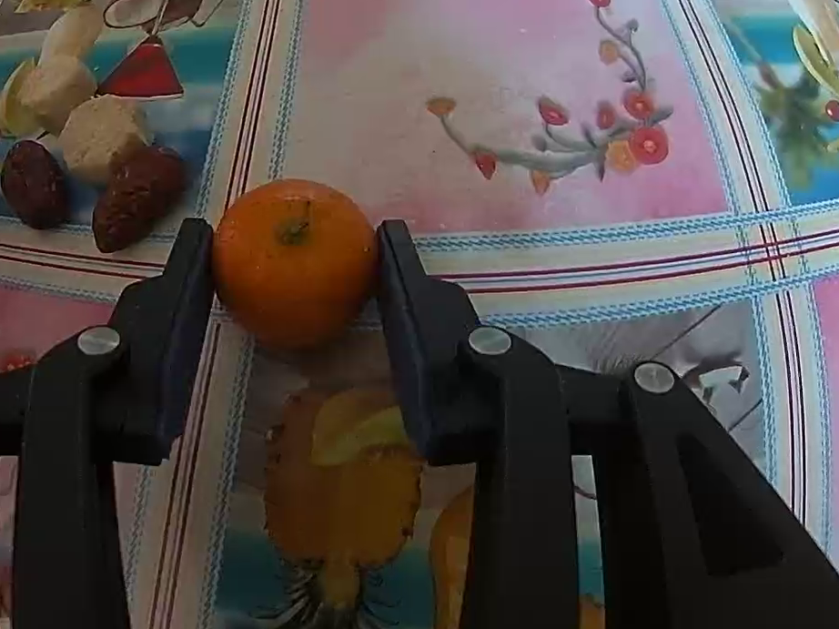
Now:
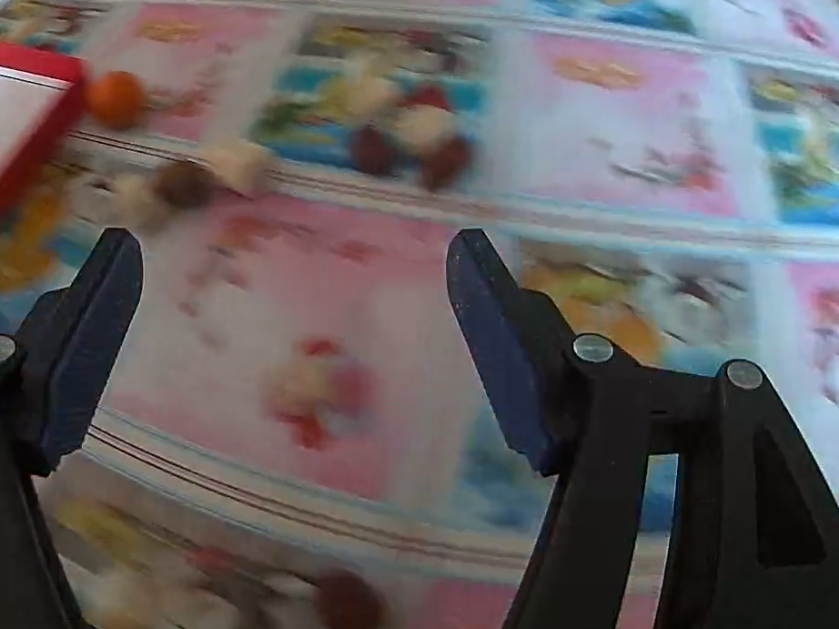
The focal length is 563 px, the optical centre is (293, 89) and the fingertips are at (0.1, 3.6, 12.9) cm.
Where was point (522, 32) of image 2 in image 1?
out of view
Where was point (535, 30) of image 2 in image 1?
out of view
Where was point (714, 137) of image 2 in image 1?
[656, 57]
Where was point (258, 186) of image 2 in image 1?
out of view
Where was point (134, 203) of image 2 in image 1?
out of view
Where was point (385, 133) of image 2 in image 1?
[51, 149]
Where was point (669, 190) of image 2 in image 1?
[584, 182]
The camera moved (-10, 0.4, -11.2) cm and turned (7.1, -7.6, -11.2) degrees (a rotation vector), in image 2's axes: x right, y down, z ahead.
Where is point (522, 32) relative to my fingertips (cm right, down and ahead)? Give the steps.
Same point in image 1: out of view, so can't triangulate
Estimated depth ~ 33.0 cm
Right of the camera ~ 14.3 cm
Down from the camera ~ -3.6 cm
From the fingertips = (right, down, depth) - fingertips = (14.3, -3.6, 33.0) - (0.1, 3.6, 12.9) = (14.2, -7.2, 20.1) cm
Would closing now pinch that exact spot? no
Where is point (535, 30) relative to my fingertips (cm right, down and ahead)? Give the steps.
Same point in image 1: out of view, so can't triangulate
Estimated depth ~ 33.0 cm
Right of the camera ~ 15.2 cm
Down from the camera ~ -3.7 cm
From the fingertips = (right, down, depth) - fingertips = (15.2, -3.7, 33.0) - (0.1, 3.6, 12.9) = (15.1, -7.3, 20.1) cm
Would closing now pinch that exact spot? no
